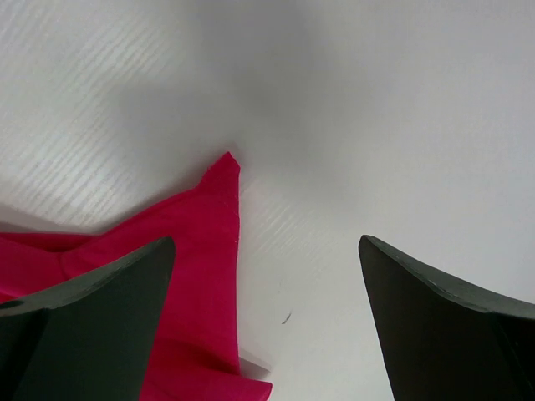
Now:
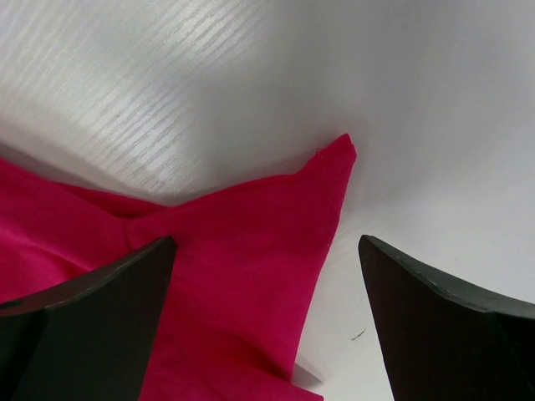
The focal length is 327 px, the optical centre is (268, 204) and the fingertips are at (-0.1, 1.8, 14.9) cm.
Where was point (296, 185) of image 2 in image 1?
[196, 198]
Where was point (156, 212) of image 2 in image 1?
[87, 242]
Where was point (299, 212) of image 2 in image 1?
[204, 219]
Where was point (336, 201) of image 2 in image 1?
[233, 206]
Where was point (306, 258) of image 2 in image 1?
[221, 257]
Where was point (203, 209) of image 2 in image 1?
[125, 230]
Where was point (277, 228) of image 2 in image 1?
[189, 234]
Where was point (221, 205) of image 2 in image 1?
[140, 224]
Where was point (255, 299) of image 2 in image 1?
[185, 299]
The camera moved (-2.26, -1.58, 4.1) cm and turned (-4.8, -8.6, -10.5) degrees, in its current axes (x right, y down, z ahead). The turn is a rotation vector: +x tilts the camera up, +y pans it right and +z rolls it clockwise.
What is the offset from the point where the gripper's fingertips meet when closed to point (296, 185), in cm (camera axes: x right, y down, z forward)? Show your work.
In image 1: (196, 198)
Lens distortion: small
Corrected for the turn = (196, 198) rotated by (4.8, 8.6, 10.5) degrees = (250, 163)
Shift in x = 250 - 296 = -46 px
Pixels from centre = 250 - 268 = -18 px
Depth = (focal length * move right - pixels from centre * move ahead) / shift = (327 * (-2.26) - (-18) * 4.1) / (-46) = (-739.02 - (-73.8)) / (-46) = -665.22 / (-46) = 14.5 cm
Right of the camera = (x - centre x) * depth / focal length = (296 - 268) * 14.5 / 327 = 1.2 cm
Down from the camera = (y - centre y) * depth / focal length = (185 - 204) * 14.5 / 327 = -0.8 cm
From the fingertips = (right, down, depth) - fingertips = (1.2, -0.8, 14.5) - (-0.1, 1.8, 14.9) = (1.3, -2.6, -0.4) cm
Would the fingertips close on that exact spot? no
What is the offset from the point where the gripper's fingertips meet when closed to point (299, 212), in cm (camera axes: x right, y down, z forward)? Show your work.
In image 1: (204, 219)
Lens distortion: small
Corrected for the turn = (204, 219) rotated by (4.8, 8.6, 10.5) degrees = (254, 184)
Shift in x = 254 - 299 = -45 px
Pixels from centre = 254 - 268 = -14 px
Depth = (focal length * move right - pixels from centre * move ahead) / shift = (327 * (-2.26) - (-14) * 4.1) / (-45) = (-739.02 - (-57.4)) / (-45) = -681.62 / (-45) = 15.1 cm
Right of the camera = (x - centre x) * depth / focal length = (299 - 268) * 15.1 / 327 = 1.4 cm
Down from the camera = (y - centre y) * depth / focal length = (212 - 204) * 15.1 / 327 = 0.4 cm
From the fingertips = (right, down, depth) - fingertips = (1.4, 0.4, 15.1) - (-0.1, 1.8, 14.9) = (1.5, -1.4, 0.2) cm
Would the fingertips close on that exact spot? maybe
